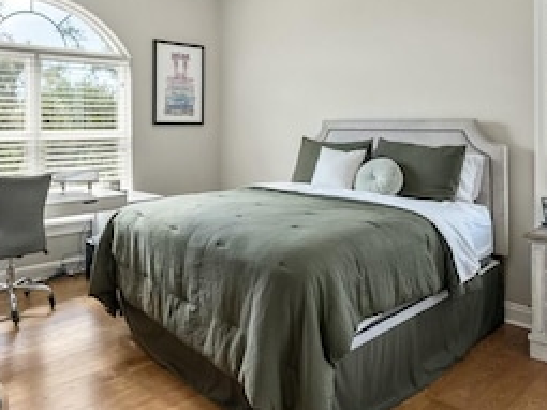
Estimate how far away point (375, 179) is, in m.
3.299
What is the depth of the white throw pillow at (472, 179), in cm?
322.3
